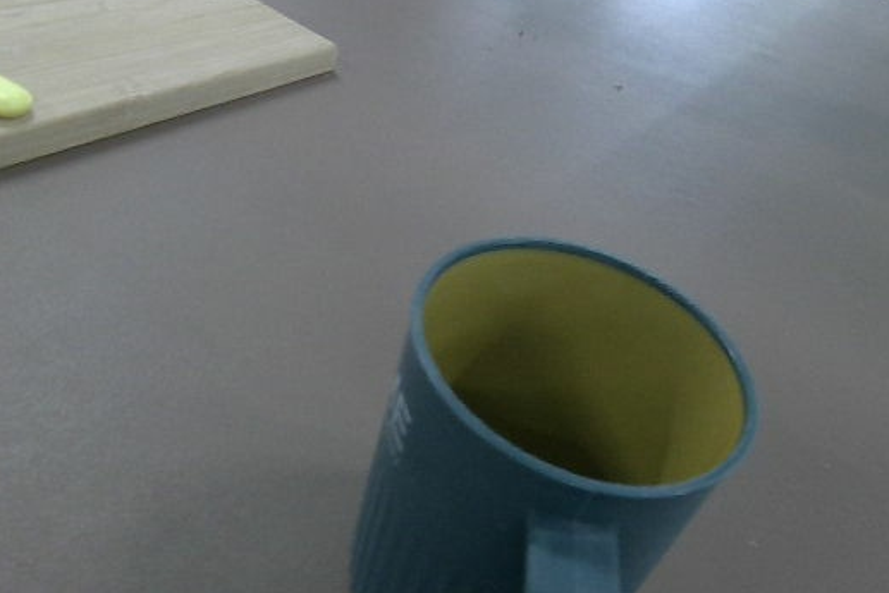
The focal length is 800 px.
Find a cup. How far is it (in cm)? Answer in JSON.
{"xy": [571, 406], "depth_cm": 22.7}
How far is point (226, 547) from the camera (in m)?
0.229
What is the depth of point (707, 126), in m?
0.569
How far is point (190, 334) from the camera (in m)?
0.291
